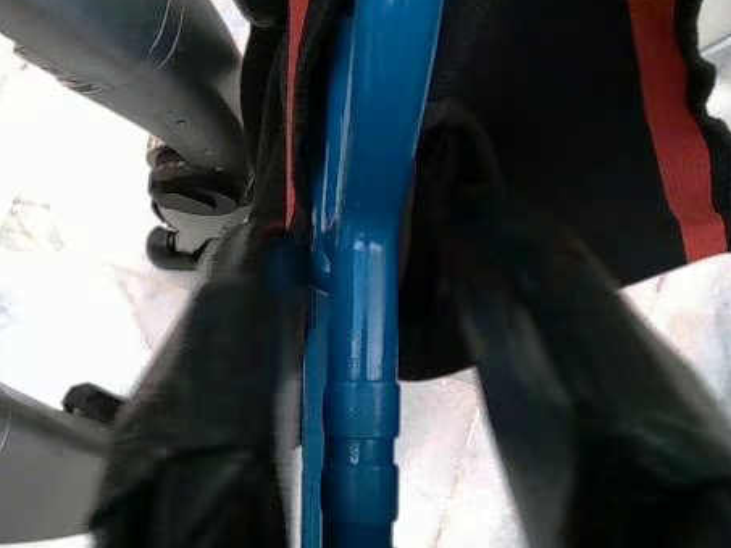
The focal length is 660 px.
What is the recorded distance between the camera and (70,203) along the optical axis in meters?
0.872

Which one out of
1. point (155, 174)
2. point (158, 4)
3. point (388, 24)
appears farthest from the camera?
point (155, 174)

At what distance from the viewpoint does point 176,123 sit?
15.17 inches

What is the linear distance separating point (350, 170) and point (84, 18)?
0.886ft

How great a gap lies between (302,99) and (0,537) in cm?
34.3

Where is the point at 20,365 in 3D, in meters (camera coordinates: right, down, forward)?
(-0.437, 0.115, 0.795)

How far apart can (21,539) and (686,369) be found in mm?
378

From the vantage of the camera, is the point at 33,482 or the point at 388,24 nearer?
the point at 388,24

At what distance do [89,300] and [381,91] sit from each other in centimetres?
84.5

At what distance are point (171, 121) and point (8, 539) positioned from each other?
0.824 feet

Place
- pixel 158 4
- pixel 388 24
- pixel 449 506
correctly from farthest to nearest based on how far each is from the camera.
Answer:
1. pixel 449 506
2. pixel 158 4
3. pixel 388 24

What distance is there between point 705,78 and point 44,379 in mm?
826

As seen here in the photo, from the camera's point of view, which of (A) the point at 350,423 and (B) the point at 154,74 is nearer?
(A) the point at 350,423

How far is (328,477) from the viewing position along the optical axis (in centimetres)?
8.6

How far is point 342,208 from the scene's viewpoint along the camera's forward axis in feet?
0.292

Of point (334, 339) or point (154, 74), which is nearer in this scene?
point (334, 339)

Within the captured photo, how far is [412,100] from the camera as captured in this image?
7.9 centimetres

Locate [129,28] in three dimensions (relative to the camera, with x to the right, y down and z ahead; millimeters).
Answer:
(-115, -120, 314)

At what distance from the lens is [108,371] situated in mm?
804

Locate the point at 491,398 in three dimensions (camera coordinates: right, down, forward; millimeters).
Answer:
(15, 15, 81)

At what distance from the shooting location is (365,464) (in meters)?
0.085

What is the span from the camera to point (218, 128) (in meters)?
0.403

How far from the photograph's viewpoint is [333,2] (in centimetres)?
8.1
